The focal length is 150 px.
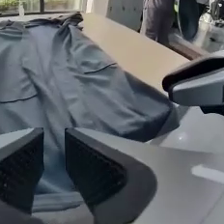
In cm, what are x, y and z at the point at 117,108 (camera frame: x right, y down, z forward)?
(1.2, -0.7, 34.2)

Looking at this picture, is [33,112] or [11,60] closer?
[33,112]

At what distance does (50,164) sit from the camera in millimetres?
237

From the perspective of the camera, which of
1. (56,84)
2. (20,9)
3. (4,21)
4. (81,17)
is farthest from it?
(20,9)

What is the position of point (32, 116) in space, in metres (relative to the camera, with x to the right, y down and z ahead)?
(-0.152, 0.017, 0.266)

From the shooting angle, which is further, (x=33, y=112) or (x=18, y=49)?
(x=18, y=49)

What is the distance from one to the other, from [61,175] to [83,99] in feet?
0.533

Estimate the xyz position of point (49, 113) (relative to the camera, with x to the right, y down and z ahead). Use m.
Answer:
(-0.121, 0.008, 0.281)

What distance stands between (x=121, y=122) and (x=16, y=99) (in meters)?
0.226

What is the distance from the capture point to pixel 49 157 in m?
0.241

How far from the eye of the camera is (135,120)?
0.330m

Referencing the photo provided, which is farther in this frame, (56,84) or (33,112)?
(56,84)

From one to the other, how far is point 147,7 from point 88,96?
146.2 centimetres

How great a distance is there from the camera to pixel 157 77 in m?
0.512

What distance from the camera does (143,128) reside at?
334 mm

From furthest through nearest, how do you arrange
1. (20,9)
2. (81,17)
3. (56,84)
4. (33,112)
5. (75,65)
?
(20,9)
(81,17)
(75,65)
(56,84)
(33,112)

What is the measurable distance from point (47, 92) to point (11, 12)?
253.4 cm

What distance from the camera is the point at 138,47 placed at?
0.657 m

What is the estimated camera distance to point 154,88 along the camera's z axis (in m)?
0.401

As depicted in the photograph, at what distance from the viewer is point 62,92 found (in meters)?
0.331

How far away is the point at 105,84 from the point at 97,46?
0.643ft

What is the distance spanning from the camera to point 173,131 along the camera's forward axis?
0.374m

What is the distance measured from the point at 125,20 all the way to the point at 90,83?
2462 mm
